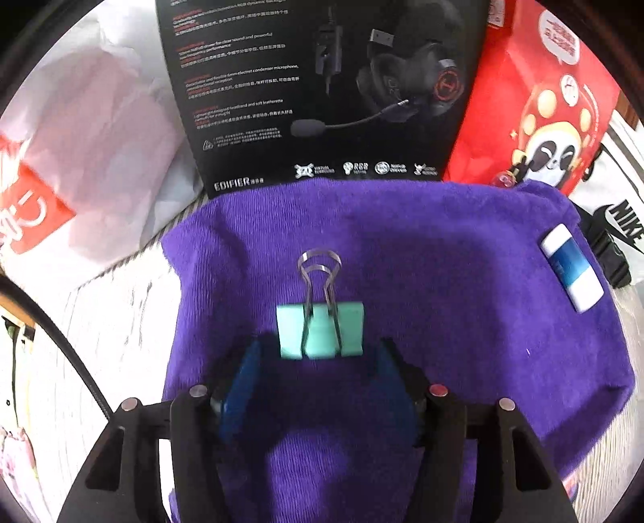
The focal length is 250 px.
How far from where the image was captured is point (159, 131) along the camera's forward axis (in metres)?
0.118

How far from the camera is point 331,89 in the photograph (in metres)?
0.121

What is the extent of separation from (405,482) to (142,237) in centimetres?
23.5

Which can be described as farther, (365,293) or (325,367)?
(365,293)

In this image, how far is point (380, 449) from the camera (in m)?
0.098

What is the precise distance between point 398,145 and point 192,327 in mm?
182

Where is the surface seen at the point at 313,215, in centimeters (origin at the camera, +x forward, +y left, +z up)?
(14.2, 0.3, 3.8)

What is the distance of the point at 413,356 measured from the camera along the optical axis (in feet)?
0.397

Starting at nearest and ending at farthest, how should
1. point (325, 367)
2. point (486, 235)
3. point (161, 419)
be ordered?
point (161, 419)
point (325, 367)
point (486, 235)

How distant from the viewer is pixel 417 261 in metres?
0.149

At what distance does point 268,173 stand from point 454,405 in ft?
0.593

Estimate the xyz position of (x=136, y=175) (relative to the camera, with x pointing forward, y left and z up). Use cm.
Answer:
(11.9, 11.9, 6.8)

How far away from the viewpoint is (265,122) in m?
0.135

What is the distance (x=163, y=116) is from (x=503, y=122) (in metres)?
0.246

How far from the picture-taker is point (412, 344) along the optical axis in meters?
0.124

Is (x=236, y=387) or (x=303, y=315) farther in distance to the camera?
(x=303, y=315)

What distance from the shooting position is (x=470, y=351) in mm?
121

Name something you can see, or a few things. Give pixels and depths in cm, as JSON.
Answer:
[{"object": "towel", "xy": [443, 262], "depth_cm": 15.0}, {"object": "clip", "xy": [320, 331], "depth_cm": 11.4}]
